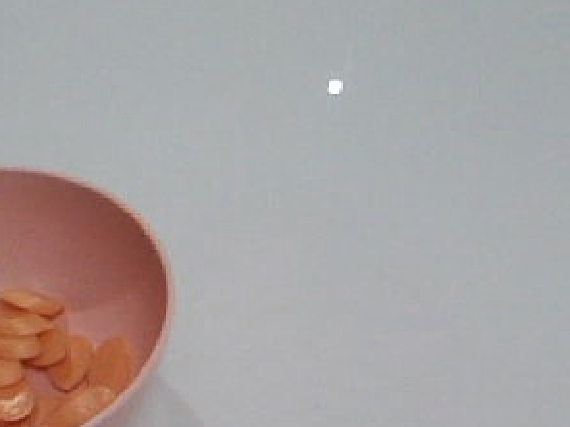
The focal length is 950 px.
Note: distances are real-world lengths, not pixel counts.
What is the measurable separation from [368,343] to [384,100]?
6.48 inches

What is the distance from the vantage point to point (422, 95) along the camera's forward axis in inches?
20.18

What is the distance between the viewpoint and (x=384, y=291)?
0.409 metres

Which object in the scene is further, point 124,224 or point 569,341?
point 569,341

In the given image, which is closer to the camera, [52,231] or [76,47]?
[52,231]

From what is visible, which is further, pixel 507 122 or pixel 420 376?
pixel 507 122

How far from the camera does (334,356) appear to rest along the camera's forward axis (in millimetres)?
381

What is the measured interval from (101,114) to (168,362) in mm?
162

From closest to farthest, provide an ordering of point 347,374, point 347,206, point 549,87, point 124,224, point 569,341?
point 124,224, point 347,374, point 569,341, point 347,206, point 549,87

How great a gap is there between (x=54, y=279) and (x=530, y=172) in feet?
0.785

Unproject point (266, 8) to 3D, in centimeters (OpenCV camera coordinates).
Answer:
(-1.1, -11.9, 56.2)

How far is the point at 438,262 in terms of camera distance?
42.5cm

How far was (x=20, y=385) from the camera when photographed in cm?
33.4

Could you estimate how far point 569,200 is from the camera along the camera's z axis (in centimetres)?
46.2

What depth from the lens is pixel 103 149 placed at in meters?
0.462

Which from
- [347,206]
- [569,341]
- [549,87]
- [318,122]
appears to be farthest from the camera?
[549,87]

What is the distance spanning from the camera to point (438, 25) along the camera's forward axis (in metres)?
0.562

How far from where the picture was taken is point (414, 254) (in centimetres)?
42.8

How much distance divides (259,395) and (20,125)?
0.647ft

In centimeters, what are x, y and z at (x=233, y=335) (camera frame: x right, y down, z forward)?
(-2.1, 5.0, 38.4)

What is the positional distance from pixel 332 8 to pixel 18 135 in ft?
0.674

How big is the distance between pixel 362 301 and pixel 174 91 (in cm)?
16.6

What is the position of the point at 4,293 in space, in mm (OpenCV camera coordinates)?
(-108, 31, 358)
